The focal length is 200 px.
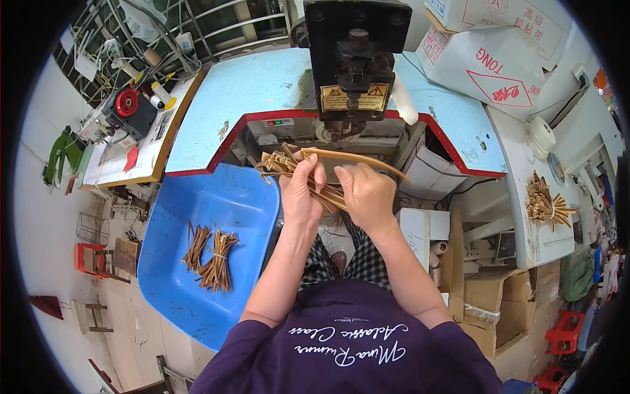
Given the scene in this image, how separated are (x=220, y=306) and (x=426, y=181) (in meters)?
1.020

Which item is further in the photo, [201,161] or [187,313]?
[187,313]

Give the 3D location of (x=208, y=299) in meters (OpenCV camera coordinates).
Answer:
(-0.438, 0.371, 0.607)

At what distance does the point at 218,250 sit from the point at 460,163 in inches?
31.39

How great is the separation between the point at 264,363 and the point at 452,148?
1.895 feet

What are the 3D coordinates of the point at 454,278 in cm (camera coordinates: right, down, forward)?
(56.6, 32.8, 68.6)

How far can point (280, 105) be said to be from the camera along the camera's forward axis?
18.95 inches

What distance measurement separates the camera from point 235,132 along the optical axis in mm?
484

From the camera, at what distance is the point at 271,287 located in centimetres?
30.7

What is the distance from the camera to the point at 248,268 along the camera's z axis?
0.648 metres

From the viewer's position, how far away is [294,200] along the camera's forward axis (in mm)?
280

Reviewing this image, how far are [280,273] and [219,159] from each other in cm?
34.6

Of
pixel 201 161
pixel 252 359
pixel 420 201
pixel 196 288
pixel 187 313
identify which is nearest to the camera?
pixel 252 359

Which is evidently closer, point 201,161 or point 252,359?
point 252,359

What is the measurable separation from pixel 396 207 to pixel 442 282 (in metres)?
0.471

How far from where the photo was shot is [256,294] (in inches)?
12.59

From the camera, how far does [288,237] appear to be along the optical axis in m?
0.299

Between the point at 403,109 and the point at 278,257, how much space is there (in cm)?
27.3

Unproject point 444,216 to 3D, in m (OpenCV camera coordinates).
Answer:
(0.567, 0.066, 0.819)

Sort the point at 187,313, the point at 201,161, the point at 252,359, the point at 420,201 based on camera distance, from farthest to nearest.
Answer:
the point at 420,201 → the point at 187,313 → the point at 201,161 → the point at 252,359

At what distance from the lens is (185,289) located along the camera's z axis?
606mm

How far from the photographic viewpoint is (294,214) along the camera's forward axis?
0.936ft
